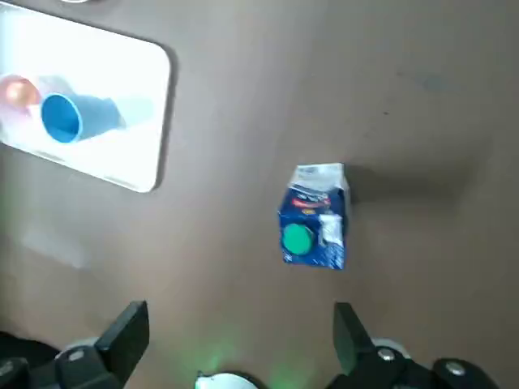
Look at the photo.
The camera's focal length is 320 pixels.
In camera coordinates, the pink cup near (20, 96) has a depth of 23 in.
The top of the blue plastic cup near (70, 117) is 4 in above the tabletop.
